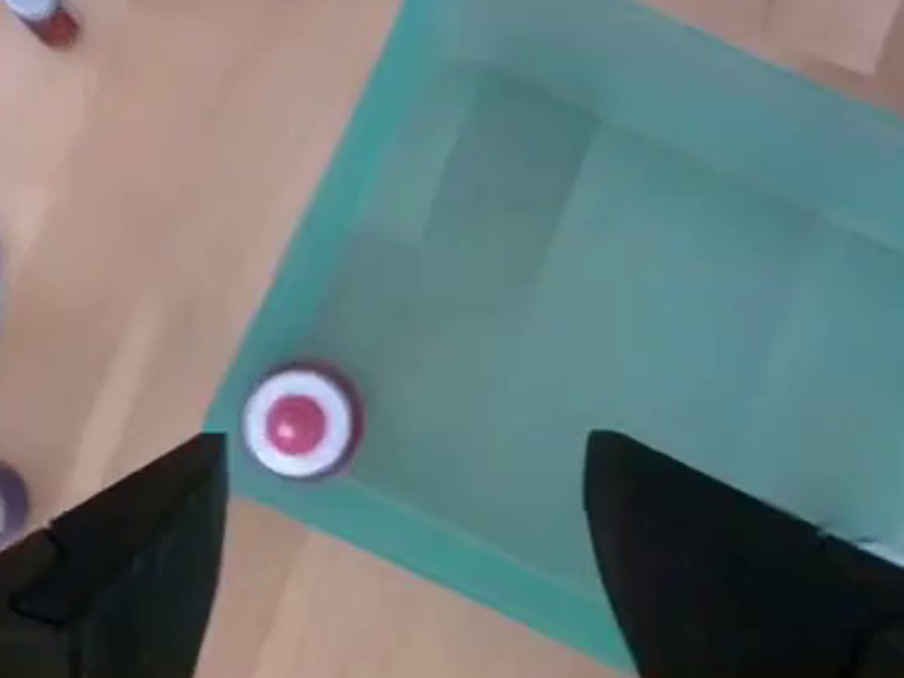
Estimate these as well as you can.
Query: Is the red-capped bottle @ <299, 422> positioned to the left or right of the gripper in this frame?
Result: Left
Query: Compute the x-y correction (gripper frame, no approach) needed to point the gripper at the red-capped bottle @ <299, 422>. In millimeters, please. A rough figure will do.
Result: 21 millimeters left, then 33 millimeters down
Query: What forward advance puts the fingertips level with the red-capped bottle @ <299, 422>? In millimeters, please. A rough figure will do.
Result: 82 millimeters
